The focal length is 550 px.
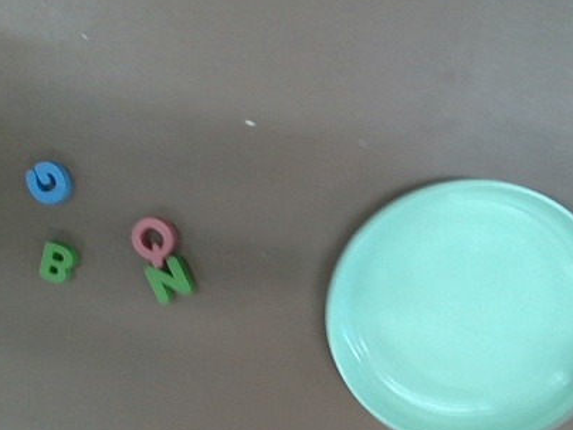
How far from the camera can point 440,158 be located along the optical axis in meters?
0.379

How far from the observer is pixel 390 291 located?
39.6cm

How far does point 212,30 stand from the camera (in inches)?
15.45

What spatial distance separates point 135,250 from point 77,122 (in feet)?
0.339

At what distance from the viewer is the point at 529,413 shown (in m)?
0.381

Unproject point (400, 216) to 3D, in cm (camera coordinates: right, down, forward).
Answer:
(7.9, 0.1, 37.5)

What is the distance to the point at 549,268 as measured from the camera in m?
0.373

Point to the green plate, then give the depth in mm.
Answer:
(474,314), 388 mm

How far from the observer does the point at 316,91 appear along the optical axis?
387 millimetres

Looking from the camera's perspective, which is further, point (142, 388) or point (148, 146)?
point (142, 388)

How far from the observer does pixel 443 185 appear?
358 mm

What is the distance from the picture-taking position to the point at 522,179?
37.1 cm

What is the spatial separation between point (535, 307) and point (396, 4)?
0.230 metres

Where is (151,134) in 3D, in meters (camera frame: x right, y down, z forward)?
(-0.098, -0.058, 0.412)

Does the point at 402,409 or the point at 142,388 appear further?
the point at 142,388

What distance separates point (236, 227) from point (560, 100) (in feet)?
0.792

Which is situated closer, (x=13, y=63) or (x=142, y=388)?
(x=13, y=63)

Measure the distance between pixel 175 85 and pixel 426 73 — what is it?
0.576 feet
